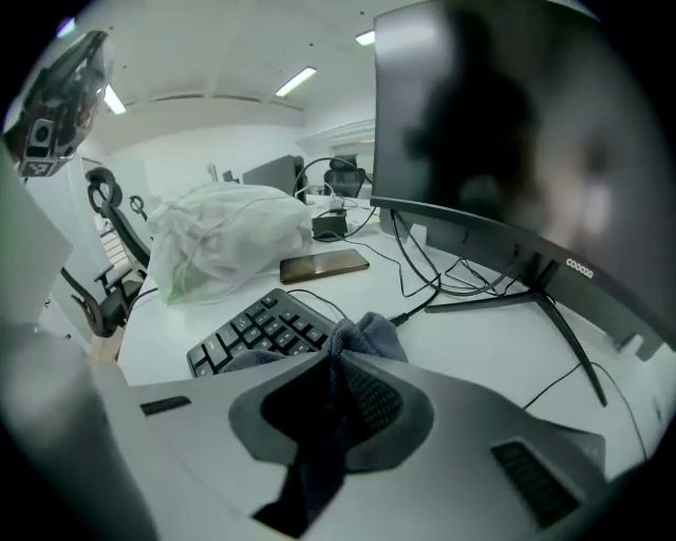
(1) how far apart point column 444, row 252 and the dark phone at column 324, row 264
In cm, please. Reply in plain English.
Solution: The vector from point column 444, row 252 to the dark phone at column 324, row 264 has a length of 25.5 cm.
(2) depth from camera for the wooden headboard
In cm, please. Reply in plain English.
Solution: I can't spot any wooden headboard.
(3) Locate the black keyboard and estimate the distance from the camera (cm).
Solution: column 256, row 329, 14.5 cm
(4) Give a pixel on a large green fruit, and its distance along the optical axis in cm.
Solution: The camera can't see the large green fruit from here.
